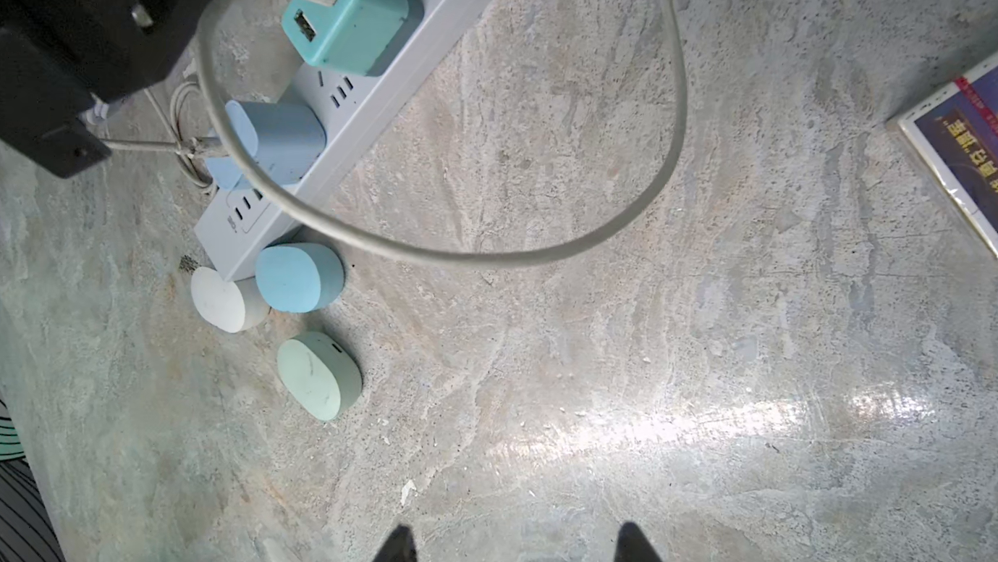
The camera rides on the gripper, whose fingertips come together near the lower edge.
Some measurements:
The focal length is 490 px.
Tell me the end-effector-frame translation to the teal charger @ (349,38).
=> Move 6.9 centimeters to the left, 7.9 centimeters up and 16.8 centimeters forward.
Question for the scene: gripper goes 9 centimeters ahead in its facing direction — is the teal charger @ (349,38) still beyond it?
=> Yes
